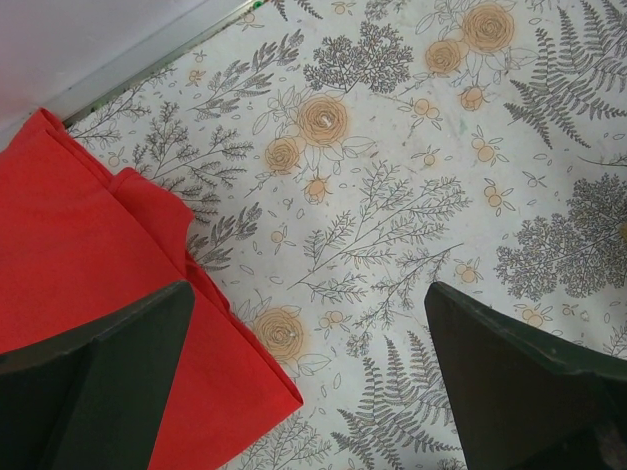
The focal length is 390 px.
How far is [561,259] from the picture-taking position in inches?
11.38

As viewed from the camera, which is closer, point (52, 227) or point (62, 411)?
point (62, 411)

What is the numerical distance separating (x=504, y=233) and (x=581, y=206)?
6.1 centimetres

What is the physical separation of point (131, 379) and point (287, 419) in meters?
0.23

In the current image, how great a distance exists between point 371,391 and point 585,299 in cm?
17.5

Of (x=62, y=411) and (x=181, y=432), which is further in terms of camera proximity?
(x=181, y=432)

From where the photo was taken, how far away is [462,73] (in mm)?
300

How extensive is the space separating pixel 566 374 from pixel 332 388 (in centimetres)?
25.1

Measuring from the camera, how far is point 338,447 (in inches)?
11.62

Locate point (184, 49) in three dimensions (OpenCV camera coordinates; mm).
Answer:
(-106, -152, 319)

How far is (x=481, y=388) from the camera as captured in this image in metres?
0.10

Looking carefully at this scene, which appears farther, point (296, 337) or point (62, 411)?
point (296, 337)

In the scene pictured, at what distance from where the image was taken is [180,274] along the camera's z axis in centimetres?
28.3

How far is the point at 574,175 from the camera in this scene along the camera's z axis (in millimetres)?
291

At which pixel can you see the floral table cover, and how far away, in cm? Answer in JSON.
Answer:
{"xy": [394, 193], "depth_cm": 30.0}

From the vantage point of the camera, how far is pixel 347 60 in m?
0.31

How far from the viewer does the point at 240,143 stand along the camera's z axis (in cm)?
31.0

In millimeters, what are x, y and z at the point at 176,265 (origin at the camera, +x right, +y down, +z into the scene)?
(-100, 22, 284)
